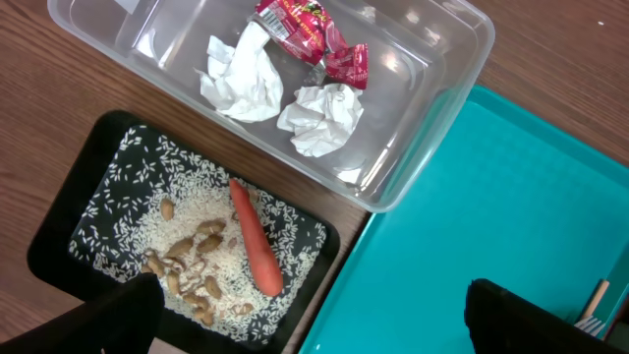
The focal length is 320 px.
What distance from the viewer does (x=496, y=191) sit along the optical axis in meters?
0.366

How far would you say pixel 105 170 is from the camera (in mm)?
341

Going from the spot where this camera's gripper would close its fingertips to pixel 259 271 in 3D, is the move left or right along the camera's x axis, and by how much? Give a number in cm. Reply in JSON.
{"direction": "left", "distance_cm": 5.7}

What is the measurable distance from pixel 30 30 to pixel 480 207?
52.9cm

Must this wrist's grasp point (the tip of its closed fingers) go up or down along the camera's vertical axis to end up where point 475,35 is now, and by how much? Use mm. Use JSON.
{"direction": "up", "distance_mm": 153}

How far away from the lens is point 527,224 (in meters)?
0.369

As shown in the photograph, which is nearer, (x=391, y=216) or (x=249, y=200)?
(x=249, y=200)

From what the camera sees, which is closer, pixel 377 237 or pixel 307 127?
pixel 307 127

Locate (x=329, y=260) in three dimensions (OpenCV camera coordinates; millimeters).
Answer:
(15, 92, 358)

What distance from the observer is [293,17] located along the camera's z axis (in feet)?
1.034

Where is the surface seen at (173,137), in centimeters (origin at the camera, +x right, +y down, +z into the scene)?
(-15.5, -4.4, 34.6)

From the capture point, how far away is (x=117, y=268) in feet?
1.143

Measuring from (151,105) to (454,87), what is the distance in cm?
30.6

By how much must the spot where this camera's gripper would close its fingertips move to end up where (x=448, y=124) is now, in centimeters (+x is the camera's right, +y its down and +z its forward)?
(10.7, -7.7, 15.9)

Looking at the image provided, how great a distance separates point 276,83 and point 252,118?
4.7 centimetres

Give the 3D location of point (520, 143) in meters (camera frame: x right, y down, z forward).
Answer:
(0.235, -0.040, 0.365)

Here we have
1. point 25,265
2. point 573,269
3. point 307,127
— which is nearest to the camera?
point 307,127

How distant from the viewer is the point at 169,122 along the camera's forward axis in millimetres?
347

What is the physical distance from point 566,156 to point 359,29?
281 millimetres

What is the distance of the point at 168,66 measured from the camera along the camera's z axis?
1.123ft

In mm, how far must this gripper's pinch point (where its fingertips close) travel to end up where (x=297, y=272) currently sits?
274

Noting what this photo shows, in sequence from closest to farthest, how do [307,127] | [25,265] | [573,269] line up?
[307,127] < [25,265] < [573,269]

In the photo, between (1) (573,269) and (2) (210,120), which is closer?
(2) (210,120)

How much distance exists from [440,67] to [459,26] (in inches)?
2.97

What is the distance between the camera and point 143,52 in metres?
0.338

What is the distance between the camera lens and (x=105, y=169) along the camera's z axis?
341mm

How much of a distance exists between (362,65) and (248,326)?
306mm
